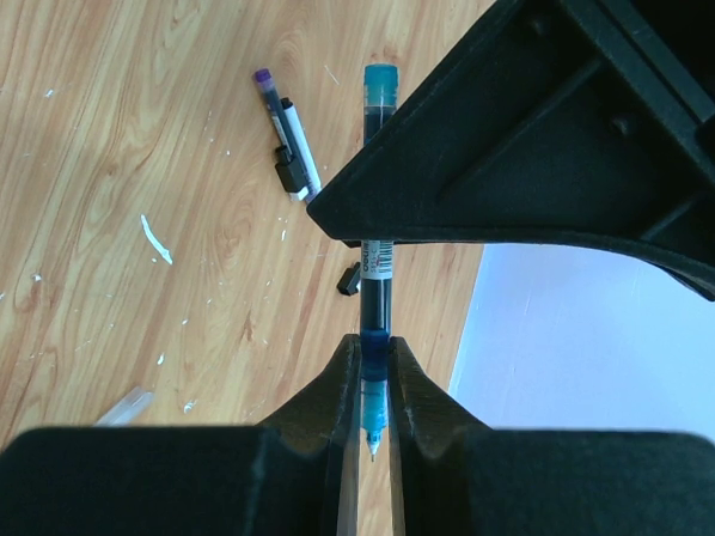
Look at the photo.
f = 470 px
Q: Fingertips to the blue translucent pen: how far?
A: approximately 7.9 cm
